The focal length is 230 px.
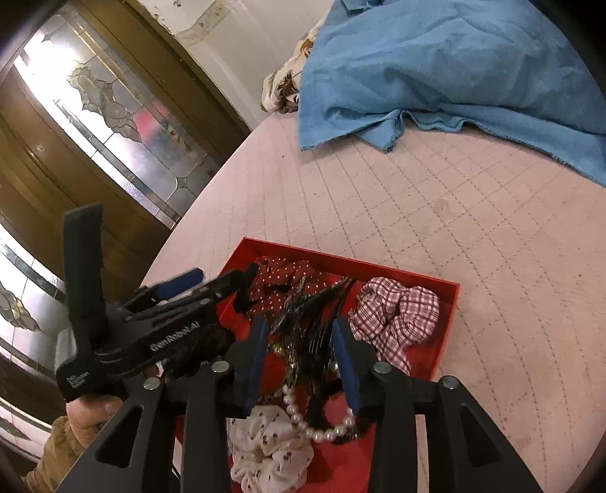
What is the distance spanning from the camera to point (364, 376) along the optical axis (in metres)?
0.07

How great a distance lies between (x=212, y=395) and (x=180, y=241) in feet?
1.59

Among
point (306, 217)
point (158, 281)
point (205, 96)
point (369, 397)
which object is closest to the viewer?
point (369, 397)

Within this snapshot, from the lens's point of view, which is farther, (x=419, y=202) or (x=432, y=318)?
(x=419, y=202)

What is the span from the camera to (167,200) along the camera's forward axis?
0.80m

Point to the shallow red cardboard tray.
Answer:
[449,300]

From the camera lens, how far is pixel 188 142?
2.611 feet

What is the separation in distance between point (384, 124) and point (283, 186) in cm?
19.5

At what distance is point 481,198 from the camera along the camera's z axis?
191 mm

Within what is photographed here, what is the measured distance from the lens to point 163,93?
628mm

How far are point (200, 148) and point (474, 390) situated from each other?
1.08 meters

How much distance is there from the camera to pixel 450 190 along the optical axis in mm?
218

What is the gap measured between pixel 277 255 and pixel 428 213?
0.17 m

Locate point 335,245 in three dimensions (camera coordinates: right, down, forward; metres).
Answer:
(0.040, -0.019, 0.254)

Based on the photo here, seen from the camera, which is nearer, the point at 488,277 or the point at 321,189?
the point at 488,277

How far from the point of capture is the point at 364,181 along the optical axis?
0.29m

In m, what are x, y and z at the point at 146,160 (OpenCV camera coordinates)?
(-0.584, -0.392, 0.691)

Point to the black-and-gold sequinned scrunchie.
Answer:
(303,322)

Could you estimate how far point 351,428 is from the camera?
13.3 centimetres
